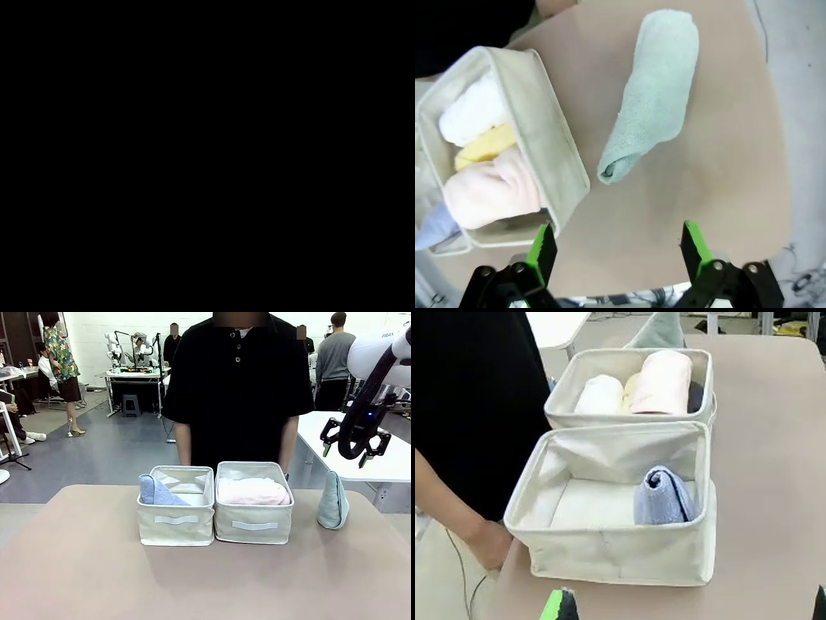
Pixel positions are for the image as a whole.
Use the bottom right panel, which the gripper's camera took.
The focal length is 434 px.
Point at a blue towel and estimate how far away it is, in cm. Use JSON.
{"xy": [664, 496], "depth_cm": 49.8}
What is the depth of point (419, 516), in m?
1.940
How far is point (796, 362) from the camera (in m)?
1.048
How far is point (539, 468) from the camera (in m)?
0.685
